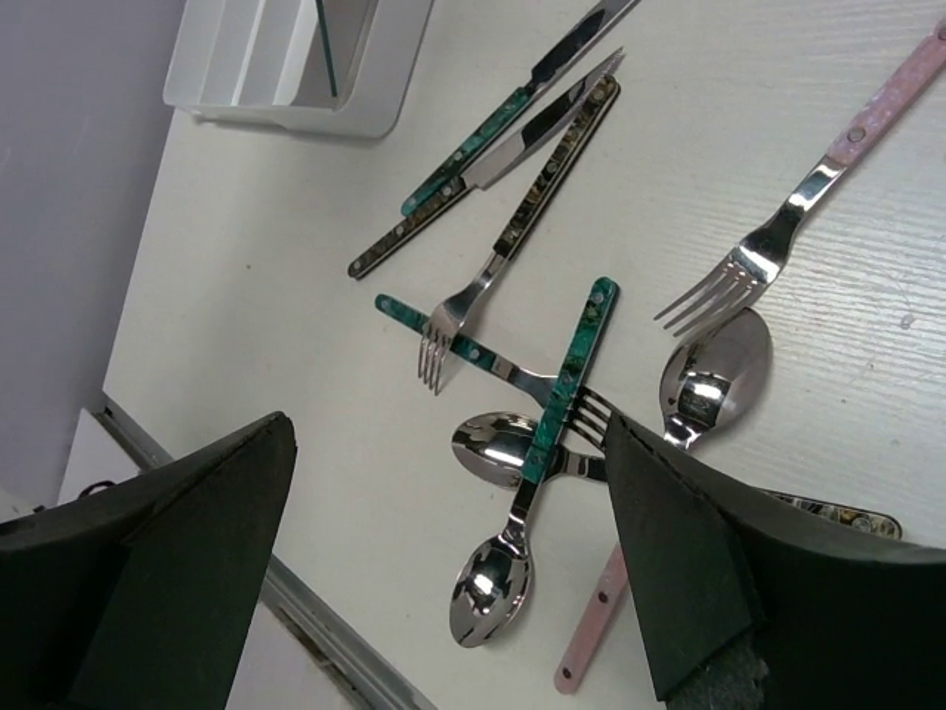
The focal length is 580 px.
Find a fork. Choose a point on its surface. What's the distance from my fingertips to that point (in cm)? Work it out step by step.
Where the fingertips would meet: at (448, 428), depth ≈ 14.9 cm
Fork: at (448, 318), depth ≈ 35.4 cm
Ahead = object depth - fingertip depth = 35.4 - 14.9 = 20.5 cm
Right of the fingertips ≈ -0.9 cm
Down from the fingertips ≈ -4.4 cm
Total distance = √(ahead² + right² + down²) = √(20.5² + (-0.9)² + (-4.4)²) = 21.0 cm
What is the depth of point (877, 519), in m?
0.21
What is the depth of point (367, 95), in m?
0.41
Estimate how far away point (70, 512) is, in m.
0.08
